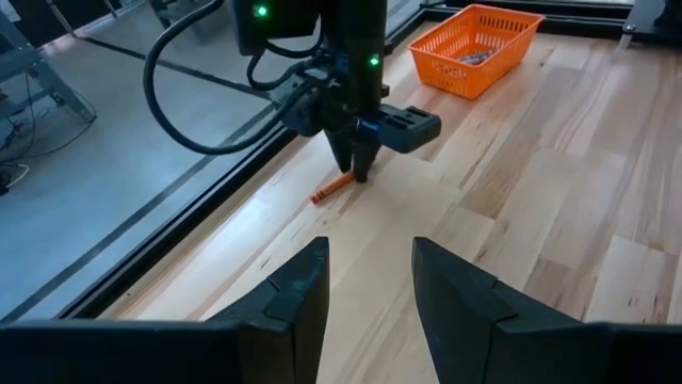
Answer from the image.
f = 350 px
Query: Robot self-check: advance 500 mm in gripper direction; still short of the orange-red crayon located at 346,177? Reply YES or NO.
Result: NO.
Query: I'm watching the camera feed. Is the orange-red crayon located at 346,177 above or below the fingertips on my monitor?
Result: Above.
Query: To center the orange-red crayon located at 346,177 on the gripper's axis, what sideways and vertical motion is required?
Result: Left 7 mm and down 61 mm.
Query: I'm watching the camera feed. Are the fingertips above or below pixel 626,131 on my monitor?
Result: Below.
